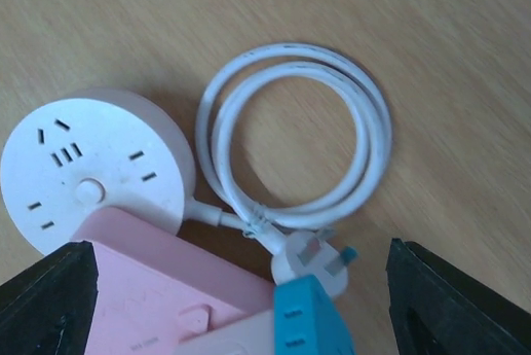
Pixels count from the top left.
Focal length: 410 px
Query: Suppose the pink wedge-shaped power strip is centered in the frame; which way should the camera turn to center the blue plug block at (310, 332) instead, left or right?
Result: Right.
Query: If the white plug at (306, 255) tows the pink wedge-shaped power strip behind it, which way is the pair heading in the image, right or left?
Result: Right.
Query: From which side of the photo should a sideways-moving cover start so that the blue plug block at (310, 332) stays visible longer than the white round socket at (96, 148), left or right?
Result: Left.
Query: With image x growing to the right, if the target is the white round socket and the gripper is at the white plug, is the error (target x minus gripper x) positive or negative?
Result: Negative.
